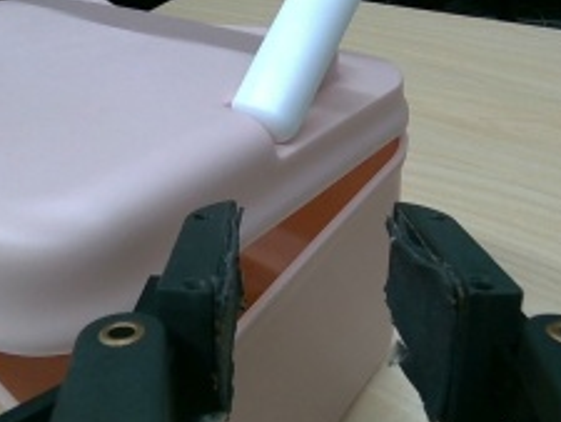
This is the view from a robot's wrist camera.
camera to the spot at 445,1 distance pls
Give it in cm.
200.8

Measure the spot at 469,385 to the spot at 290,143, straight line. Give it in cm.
8.3

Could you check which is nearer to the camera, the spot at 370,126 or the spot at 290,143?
spot at 290,143

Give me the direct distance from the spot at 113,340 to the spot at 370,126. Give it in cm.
12.6

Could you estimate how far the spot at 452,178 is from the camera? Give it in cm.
36.7

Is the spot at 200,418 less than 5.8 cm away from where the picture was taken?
no

